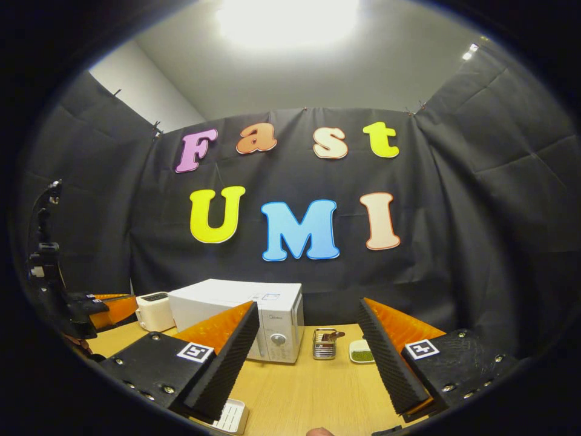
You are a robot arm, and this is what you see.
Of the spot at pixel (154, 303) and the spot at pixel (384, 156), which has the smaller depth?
spot at pixel (154, 303)

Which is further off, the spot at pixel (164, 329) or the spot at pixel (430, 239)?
spot at pixel (430, 239)

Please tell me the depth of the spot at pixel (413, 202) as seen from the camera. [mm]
832

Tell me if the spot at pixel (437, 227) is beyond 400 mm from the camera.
Yep

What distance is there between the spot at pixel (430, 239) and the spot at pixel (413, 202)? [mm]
230

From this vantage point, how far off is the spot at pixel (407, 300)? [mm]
727

